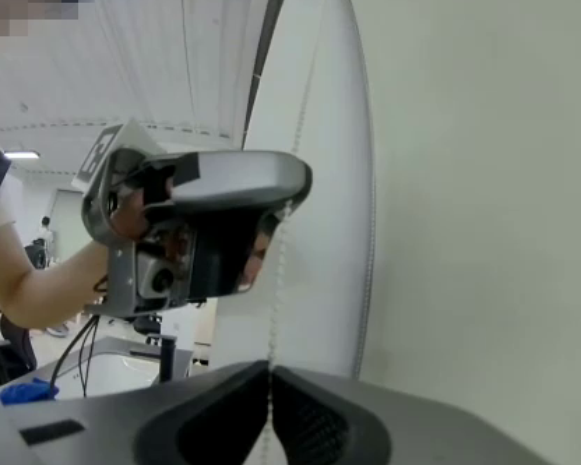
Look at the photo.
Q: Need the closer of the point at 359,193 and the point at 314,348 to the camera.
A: The point at 314,348
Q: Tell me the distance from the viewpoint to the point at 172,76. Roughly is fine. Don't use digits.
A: One hundred fifty-two centimetres
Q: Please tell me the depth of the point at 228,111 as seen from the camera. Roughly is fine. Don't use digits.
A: One hundred ninety-eight centimetres
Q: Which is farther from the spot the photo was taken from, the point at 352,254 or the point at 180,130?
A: The point at 180,130
